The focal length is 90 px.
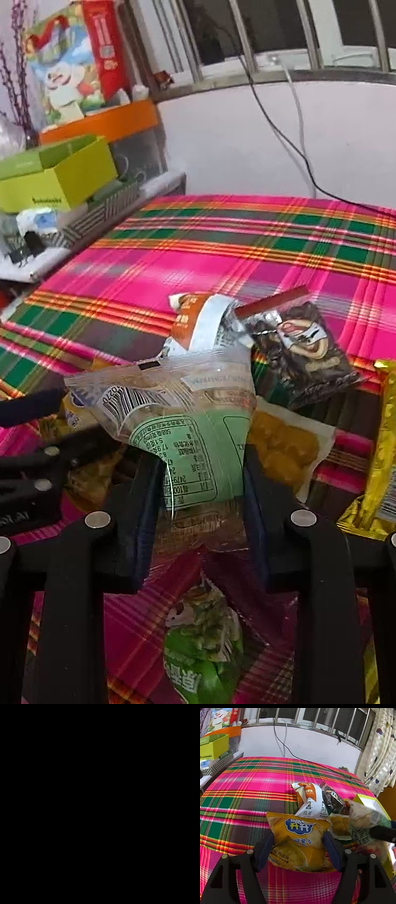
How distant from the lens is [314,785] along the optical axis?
183 mm

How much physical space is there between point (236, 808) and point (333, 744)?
2.481 feet

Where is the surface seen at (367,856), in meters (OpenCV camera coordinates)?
(0.068, 0.048, 0.060)

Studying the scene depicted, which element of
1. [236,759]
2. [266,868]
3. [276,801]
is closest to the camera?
[266,868]

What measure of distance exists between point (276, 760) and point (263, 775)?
6.89 inches

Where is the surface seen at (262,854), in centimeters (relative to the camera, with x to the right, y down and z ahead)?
(-3.3, 4.4, 7.3)

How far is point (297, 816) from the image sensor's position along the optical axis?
0.535 ft

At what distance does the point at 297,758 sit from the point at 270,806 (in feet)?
1.949

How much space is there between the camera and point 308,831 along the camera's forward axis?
0.376 feet

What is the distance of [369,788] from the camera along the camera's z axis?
29.60 inches

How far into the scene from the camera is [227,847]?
4.43 inches

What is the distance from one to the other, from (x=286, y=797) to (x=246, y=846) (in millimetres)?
146

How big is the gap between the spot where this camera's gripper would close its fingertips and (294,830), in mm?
19

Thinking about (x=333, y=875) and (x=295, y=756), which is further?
(x=295, y=756)

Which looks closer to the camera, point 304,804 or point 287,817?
point 287,817

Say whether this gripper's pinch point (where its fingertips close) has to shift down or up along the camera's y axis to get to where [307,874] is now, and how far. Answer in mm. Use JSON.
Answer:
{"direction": "down", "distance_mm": 66}

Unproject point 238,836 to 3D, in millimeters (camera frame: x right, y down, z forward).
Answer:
(-105, 53, 133)

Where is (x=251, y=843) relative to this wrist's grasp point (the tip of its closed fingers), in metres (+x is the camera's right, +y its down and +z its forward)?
(-0.078, 0.023, 0.002)

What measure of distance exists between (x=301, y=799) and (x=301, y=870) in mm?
132

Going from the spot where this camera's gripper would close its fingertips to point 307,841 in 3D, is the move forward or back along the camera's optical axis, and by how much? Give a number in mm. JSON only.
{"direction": "back", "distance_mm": 26}

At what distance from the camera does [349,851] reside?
70 millimetres

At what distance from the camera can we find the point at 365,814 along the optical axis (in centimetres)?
9.5

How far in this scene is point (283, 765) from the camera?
367 mm

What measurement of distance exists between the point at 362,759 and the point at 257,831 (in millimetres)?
898

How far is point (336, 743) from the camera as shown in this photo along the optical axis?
0.564 m

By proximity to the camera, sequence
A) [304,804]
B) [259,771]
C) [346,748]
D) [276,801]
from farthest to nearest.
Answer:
1. [346,748]
2. [259,771]
3. [276,801]
4. [304,804]

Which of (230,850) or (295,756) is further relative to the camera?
(295,756)
